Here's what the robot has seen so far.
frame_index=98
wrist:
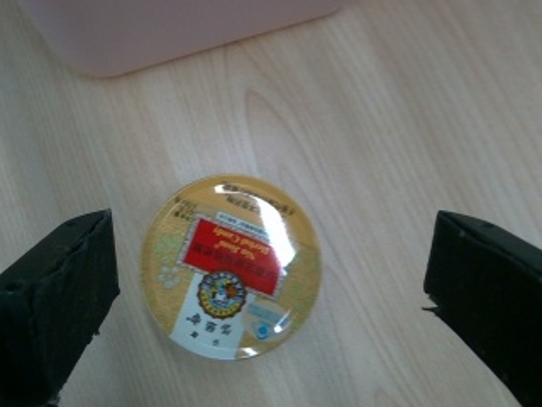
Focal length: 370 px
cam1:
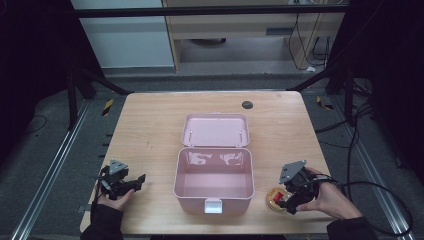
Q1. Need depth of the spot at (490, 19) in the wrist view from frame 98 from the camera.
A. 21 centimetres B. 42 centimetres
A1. A

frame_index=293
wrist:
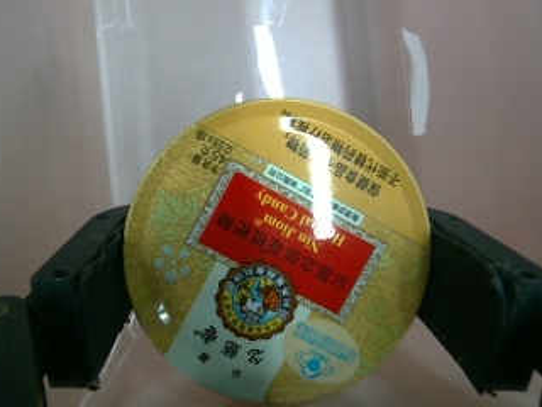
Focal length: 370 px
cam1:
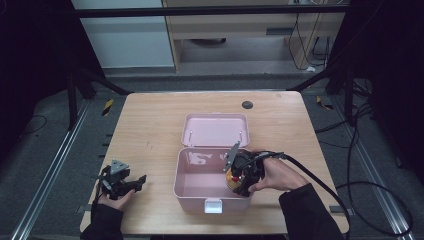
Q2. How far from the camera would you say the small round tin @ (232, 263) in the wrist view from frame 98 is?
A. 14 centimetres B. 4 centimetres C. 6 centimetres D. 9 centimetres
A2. A

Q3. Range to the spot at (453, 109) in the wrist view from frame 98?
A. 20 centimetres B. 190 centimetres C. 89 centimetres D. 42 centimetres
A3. A

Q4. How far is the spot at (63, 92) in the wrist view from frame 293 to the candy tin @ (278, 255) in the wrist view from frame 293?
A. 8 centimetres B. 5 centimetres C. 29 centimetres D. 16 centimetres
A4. D

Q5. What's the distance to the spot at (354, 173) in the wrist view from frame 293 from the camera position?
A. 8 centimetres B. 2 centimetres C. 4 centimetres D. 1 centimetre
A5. A

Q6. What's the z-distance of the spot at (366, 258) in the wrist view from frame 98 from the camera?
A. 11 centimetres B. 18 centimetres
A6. B

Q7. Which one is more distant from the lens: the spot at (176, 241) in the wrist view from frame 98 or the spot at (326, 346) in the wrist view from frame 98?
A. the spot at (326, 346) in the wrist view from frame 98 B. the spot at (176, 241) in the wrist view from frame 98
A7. A

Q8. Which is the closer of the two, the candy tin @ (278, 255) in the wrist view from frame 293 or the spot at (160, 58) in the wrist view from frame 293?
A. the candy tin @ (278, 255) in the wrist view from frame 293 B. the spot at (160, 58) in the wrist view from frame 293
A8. A

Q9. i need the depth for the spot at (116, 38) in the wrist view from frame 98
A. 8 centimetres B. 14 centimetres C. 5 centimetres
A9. B

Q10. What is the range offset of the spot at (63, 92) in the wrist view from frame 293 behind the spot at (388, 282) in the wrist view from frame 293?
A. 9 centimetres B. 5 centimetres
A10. A

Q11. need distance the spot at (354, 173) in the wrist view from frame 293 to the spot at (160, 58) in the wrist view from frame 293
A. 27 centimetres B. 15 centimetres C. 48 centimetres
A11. B

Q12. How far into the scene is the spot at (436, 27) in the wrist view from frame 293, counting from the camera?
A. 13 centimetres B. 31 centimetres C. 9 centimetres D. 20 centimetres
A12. D

